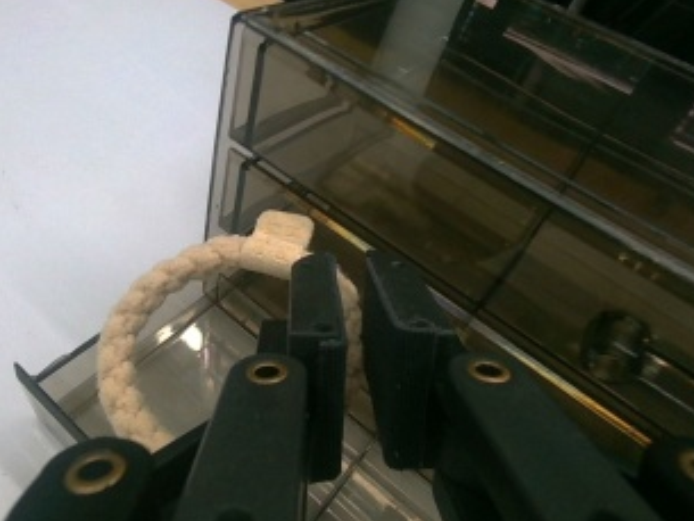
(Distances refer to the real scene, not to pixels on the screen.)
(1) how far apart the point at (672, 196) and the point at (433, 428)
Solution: ~168 millimetres
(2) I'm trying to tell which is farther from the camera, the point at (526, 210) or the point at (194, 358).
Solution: The point at (194, 358)
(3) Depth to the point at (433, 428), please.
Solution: ~74 millimetres
